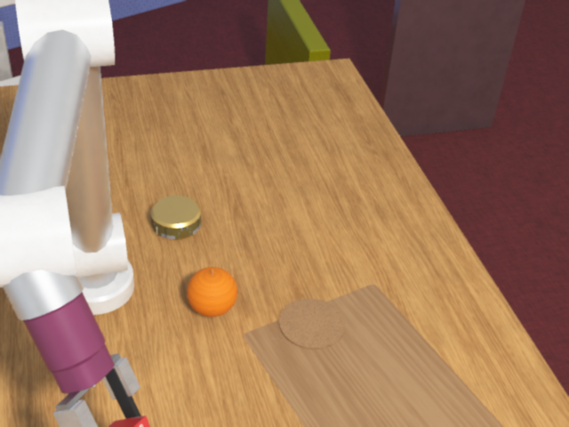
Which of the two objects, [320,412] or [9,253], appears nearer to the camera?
[9,253]

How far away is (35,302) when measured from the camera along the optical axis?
29.22 inches

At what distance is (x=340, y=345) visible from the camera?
1196 millimetres

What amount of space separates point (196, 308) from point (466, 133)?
217.0 centimetres

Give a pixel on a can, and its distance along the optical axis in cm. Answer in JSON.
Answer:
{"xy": [175, 217], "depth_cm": 134.5}

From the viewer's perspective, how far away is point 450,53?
290.4 cm

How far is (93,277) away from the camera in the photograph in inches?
47.01

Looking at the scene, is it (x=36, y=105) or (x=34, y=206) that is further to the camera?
(x=36, y=105)

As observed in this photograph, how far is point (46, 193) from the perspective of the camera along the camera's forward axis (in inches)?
29.47

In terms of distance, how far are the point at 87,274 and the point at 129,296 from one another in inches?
3.42

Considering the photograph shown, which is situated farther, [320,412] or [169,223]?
[169,223]

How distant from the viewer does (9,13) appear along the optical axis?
3353 millimetres

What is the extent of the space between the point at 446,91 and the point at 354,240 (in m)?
1.773

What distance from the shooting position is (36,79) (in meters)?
0.809

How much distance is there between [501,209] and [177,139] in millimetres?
1552

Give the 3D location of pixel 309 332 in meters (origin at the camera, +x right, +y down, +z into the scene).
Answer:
(0.038, 0.178, 1.207)

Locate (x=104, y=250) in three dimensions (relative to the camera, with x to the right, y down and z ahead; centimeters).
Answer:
(-26.0, 5.3, 116.0)

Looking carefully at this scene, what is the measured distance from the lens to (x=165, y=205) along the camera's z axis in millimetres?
1367
